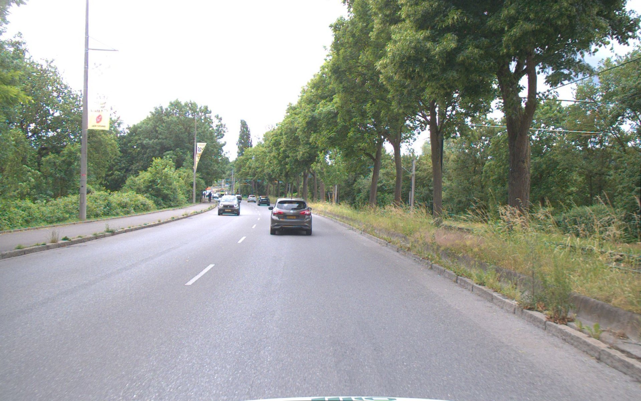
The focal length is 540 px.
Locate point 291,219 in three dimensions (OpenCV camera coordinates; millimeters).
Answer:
(-1389, 856, 21635)

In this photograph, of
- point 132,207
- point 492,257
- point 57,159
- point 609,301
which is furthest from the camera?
point 57,159

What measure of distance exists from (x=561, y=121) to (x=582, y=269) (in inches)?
1529

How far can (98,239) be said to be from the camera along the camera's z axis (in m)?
18.8

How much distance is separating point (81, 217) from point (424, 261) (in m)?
18.1

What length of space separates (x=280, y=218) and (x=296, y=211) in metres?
0.70

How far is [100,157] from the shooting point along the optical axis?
5591cm

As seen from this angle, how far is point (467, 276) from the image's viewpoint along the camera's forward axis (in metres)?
10.2

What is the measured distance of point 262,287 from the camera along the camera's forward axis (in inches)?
372

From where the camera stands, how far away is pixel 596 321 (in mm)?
6269

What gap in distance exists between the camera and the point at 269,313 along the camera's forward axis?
7.23 meters

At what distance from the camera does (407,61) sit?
10813mm

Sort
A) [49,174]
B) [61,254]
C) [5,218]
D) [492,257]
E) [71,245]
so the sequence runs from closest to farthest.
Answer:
[492,257] < [61,254] < [71,245] < [5,218] < [49,174]

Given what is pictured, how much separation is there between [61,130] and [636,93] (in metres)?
48.7

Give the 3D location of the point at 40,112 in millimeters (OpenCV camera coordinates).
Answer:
(-27672, -7827, 52323)

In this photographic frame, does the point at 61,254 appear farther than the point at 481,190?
No

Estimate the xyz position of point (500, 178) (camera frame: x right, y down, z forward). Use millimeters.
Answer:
(15801, -1585, 48817)

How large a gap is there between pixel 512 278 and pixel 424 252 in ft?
16.2

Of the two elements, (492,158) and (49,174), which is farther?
(49,174)

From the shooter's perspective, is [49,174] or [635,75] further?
[49,174]

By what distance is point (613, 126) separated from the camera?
122 feet

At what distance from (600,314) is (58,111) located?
61.1m

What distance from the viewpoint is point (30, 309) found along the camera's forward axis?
746 cm
